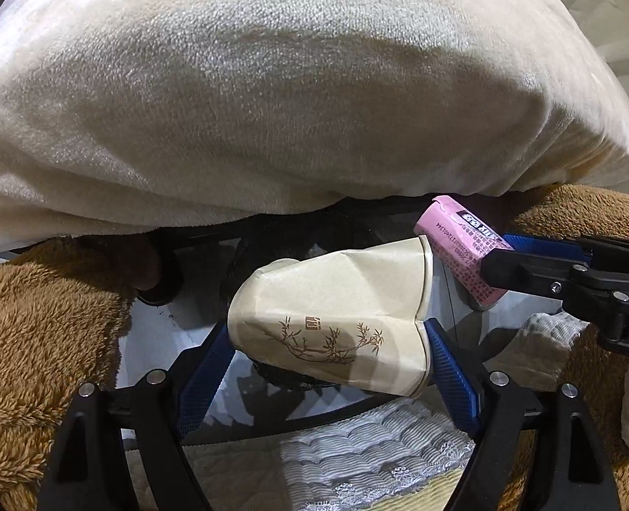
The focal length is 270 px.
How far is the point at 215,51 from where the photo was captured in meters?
0.06

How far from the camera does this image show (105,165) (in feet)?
0.28

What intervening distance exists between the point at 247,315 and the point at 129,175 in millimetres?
80

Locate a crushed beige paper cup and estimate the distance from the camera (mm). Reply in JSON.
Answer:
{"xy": [328, 318], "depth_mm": 101}

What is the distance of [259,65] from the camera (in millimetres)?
71

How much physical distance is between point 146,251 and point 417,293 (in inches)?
13.22

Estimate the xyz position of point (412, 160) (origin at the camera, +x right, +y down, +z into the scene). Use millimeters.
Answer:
(61, -60, 158)

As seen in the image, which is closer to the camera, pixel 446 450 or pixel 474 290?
pixel 474 290

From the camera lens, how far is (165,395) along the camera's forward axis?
6.5 centimetres

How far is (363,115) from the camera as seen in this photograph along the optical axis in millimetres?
106

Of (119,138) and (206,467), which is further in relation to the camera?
(206,467)

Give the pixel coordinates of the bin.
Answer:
(284, 376)

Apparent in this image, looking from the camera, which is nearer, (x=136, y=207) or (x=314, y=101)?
(x=314, y=101)

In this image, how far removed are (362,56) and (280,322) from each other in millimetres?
100

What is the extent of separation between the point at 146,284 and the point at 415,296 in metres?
0.36

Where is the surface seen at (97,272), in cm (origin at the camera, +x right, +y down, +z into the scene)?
(-18.5, 1.5, 17.9)

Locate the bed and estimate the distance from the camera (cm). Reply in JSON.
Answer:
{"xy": [284, 88], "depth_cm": 8.3}

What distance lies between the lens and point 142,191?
112 millimetres

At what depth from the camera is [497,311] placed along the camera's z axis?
0.58 metres

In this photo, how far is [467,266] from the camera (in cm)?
12.2
